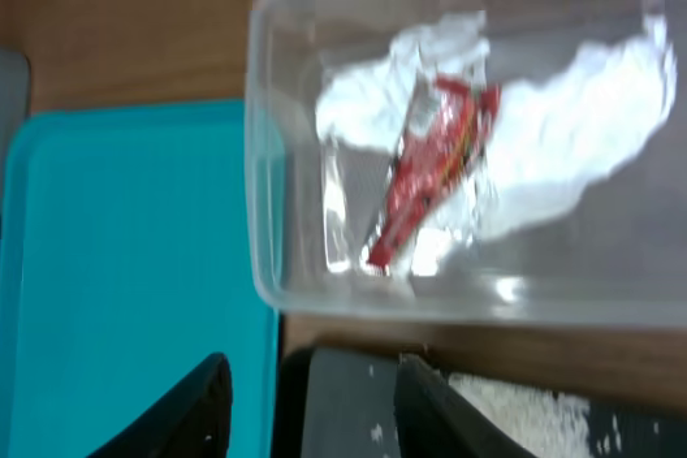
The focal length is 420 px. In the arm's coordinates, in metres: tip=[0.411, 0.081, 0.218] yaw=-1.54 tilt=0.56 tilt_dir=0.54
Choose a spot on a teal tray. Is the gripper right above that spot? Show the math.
Teal tray: pixel (128, 299)
Where the gripper would land: (403, 287)
Offset right in the image: about -0.246 m
Offset up in the image: about -0.020 m
Image right, in the arm's axes = (cos(yaw), sin(yaw)) = (cos(-1.54), sin(-1.54)) = (0.031, -1.000)
Image up, in the arm's axes = (-sin(yaw), cos(yaw)) = (1.000, 0.031)
Move = offset right * image right + offset up * image up = -0.246 * (0.031, -1.000) + (-0.020) * (1.000, 0.031) = (-0.028, 0.245) m
Goal = tip + move = (0.411, 0.081) + (-0.028, 0.245) = (0.383, 0.326) m
Length of the move = sqrt((-0.028)^2 + 0.245^2) = 0.247 m
Lined up (within 0.02 m)? 0.247 >= 0.02, so no
